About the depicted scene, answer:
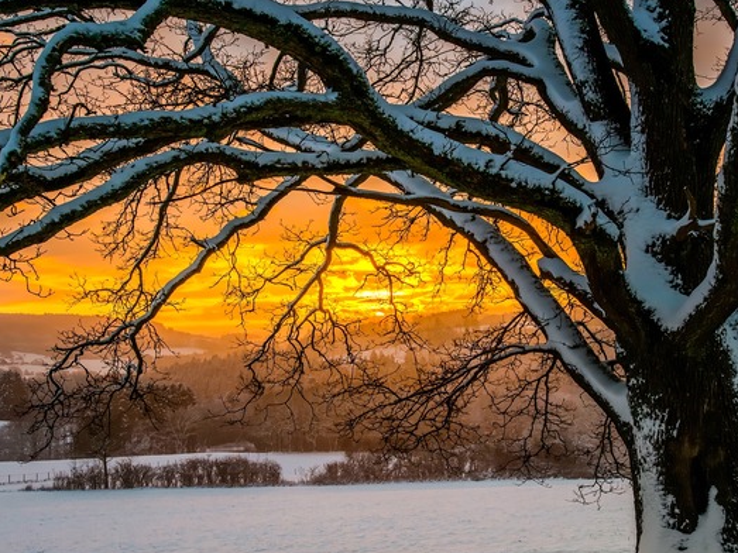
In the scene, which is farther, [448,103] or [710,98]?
[448,103]

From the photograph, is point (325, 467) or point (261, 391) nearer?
point (261, 391)

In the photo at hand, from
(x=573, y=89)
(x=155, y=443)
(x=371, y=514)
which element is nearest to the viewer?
(x=573, y=89)

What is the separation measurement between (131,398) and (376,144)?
13.2 feet

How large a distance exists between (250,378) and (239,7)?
16.6ft

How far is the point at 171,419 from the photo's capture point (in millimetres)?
68891

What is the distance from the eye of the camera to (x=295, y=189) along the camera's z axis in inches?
229

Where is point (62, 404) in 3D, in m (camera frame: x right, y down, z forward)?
(-2.75, 1.15, 6.70)

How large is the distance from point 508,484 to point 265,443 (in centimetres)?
3381

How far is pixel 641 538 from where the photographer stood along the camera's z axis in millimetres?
4950

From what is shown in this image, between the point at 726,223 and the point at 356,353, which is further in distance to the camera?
the point at 356,353

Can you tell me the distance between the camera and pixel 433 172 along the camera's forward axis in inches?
167

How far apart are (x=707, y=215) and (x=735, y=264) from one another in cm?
196

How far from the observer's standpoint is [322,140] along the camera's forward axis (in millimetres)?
6373

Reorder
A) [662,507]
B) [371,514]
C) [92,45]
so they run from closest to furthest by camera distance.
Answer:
[92,45] → [662,507] → [371,514]

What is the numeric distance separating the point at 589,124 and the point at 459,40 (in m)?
1.37

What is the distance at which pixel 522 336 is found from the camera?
757 cm

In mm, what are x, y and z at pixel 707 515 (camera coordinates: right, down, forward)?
(2329, 1648, 4684)

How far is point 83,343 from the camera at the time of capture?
6.84m

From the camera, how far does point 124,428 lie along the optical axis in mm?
54116

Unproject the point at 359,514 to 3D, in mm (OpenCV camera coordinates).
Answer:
(-452, 11697, 35063)

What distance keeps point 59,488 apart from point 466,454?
30.7 metres

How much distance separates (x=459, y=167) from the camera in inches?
163
